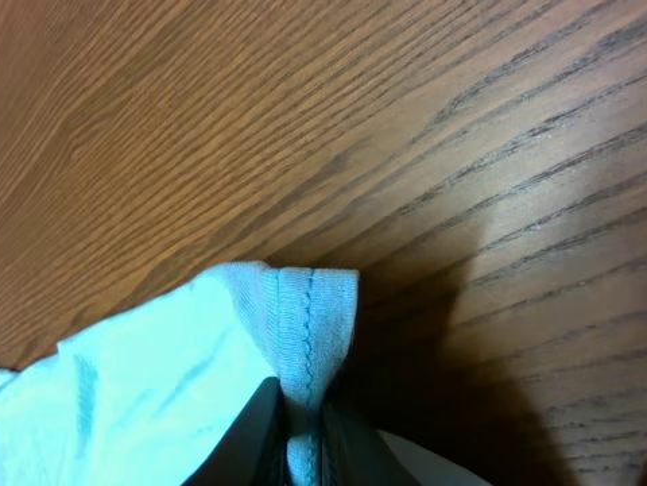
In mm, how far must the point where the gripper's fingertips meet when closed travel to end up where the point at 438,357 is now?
65

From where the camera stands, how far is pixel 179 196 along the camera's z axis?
0.199 meters

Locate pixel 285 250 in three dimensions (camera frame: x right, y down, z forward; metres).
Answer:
(-0.015, 0.003, 0.172)

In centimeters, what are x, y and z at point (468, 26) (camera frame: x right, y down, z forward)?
(4.2, -6.3, 12.9)

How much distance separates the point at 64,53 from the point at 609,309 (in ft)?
0.919

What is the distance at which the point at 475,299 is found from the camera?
0.136 m

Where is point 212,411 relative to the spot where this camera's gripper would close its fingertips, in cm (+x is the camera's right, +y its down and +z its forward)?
(-4.6, 4.3, 10.5)

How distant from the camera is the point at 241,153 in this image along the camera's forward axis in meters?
0.178

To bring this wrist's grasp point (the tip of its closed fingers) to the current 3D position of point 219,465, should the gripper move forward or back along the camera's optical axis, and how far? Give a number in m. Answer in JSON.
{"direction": "back", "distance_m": 0.037}

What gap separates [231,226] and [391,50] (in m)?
0.093

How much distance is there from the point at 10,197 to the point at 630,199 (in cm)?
34.1

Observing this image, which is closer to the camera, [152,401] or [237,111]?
[237,111]

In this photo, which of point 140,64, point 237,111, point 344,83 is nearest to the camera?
point 344,83

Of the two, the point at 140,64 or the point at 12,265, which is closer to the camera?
the point at 140,64

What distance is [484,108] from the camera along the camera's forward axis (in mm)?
129

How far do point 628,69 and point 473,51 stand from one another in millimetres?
39

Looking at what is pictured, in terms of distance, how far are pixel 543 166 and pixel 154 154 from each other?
0.165 meters

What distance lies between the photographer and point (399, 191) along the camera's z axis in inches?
5.71

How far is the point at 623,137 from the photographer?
0.373ft

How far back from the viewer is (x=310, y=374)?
0.090 metres

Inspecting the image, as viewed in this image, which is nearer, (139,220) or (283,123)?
(283,123)

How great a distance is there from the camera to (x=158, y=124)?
0.202m

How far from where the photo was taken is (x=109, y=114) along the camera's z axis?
22.0 centimetres

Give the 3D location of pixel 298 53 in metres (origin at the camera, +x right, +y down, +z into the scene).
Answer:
(-0.009, -0.069, 0.159)

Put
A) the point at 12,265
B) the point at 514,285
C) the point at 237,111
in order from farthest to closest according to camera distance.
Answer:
the point at 12,265
the point at 237,111
the point at 514,285

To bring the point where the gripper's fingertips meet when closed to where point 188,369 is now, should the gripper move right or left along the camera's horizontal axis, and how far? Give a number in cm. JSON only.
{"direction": "left", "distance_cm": 6.0}

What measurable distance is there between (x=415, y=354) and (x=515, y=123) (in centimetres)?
7.8
